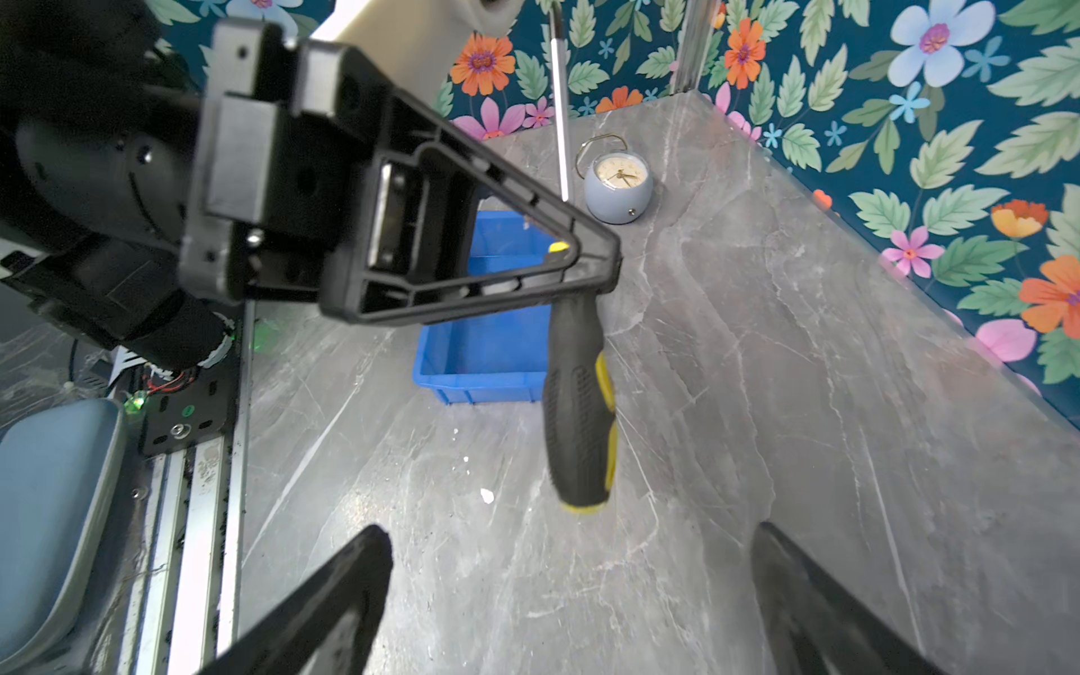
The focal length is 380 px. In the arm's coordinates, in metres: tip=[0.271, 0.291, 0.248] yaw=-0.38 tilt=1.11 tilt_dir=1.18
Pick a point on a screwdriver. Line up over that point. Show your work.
Screwdriver: at (579, 392)
Spot straight below the gripper: (553, 597)
Error right in the image ~ 0.006 m
Error up in the image ~ 0.036 m
Image right, in the arm's axes = (cos(yaw), sin(yaw)) = (cos(-0.38), sin(-0.38)) = (0.929, -0.371)
Image up, in the arm's axes = (-sin(yaw), cos(yaw)) = (0.371, 0.929)
Move = error right * image right + error up * image up = 0.006 * (0.929, -0.371) + 0.036 * (0.371, 0.929) = (0.019, 0.031) m
New position = tip + move = (0.271, 0.291) + (0.019, 0.031) = (0.290, 0.322) m
Length of the move = sqrt(0.019**2 + 0.031**2) = 0.036 m
Lined up to begin with (within 0.02 m)? 0.036 >= 0.02, so no
